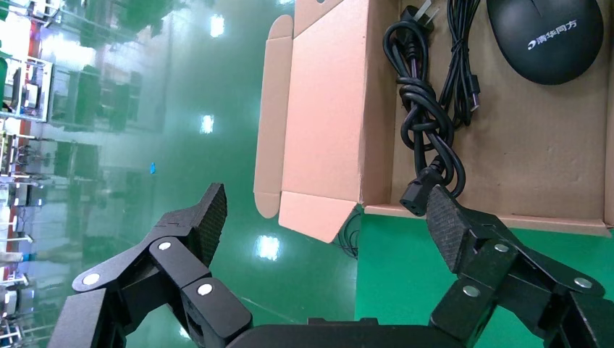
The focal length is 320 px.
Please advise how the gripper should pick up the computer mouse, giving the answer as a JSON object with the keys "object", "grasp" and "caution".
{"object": "black computer mouse", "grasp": "close the fingers gently on opposite sides of its body", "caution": "avoid catching the nearby cables or hitting the walls of the box"}
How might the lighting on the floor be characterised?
Bright, with glossy overhead-light reflections.
Find which of the spot at pixel (237, 34) and the lid at pixel (326, 109) lies farther from the camera. Answer in a sentence.
When the spot at pixel (237, 34) and the lid at pixel (326, 109) are compared by camera distance, the farther is the spot at pixel (237, 34).
Need the farther of the spot at pixel (456, 290) and the spot at pixel (538, 203) from the camera. Answer in a sentence.
Of the pair the spot at pixel (456, 290) and the spot at pixel (538, 203), the one farther out is the spot at pixel (538, 203).
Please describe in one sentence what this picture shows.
A black two-fingered gripper is positioned near an open cardboard box that holds a black computer mouse and bundled black cables, with a glossy green floor visible beside it.
Estimate how far from the lens the spot at pixel (554, 201) is. Answer in cm. Answer in a sentence.
The depth of the spot at pixel (554, 201) is 25 centimetres.
